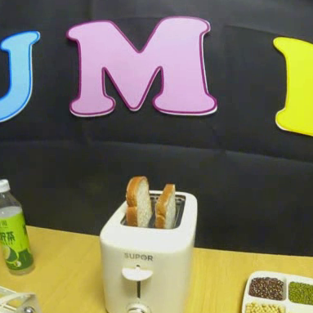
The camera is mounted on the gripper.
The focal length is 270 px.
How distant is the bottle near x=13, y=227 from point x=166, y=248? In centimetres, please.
28.7

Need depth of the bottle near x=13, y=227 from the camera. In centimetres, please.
40.4

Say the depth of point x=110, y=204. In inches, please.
26.0

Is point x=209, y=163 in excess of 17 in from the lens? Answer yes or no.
Yes.

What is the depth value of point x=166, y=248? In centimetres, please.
29.0

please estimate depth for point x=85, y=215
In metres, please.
0.671

